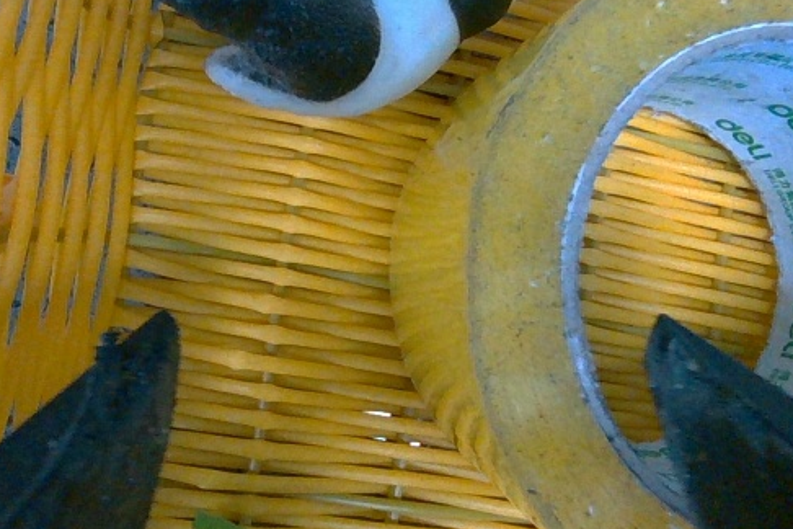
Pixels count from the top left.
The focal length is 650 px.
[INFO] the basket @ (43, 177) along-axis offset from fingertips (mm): 21
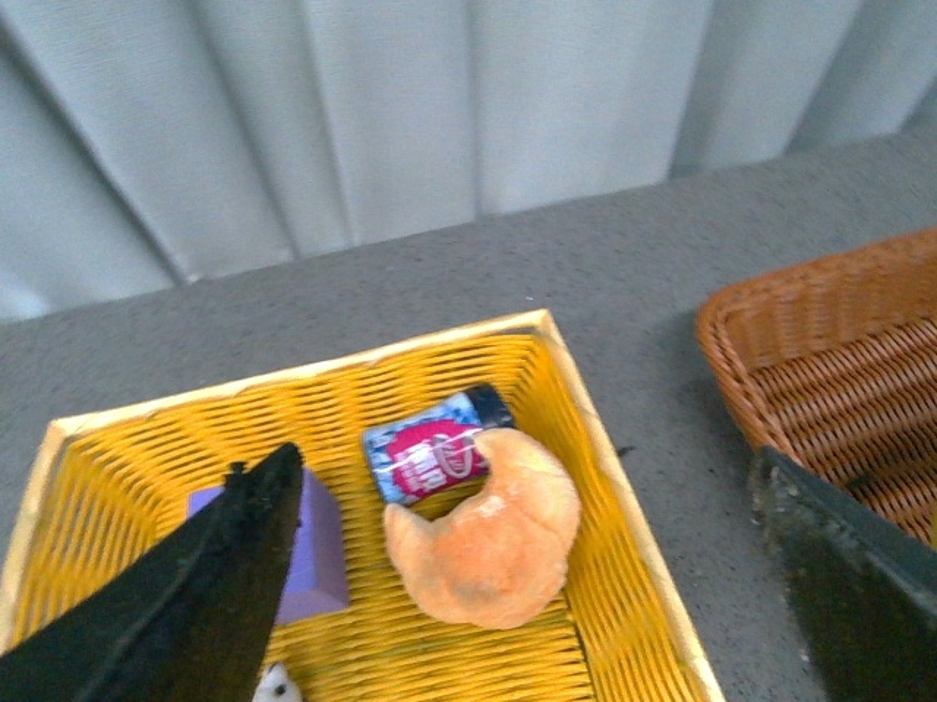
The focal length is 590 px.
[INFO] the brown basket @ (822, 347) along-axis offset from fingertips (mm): 247
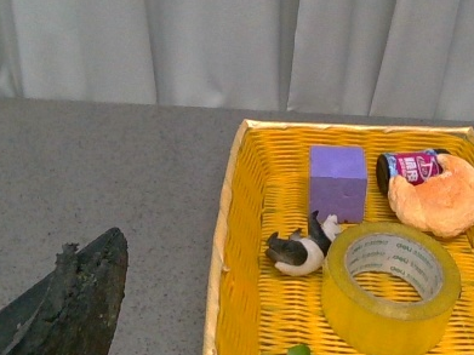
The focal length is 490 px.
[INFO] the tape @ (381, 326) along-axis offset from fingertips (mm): 171
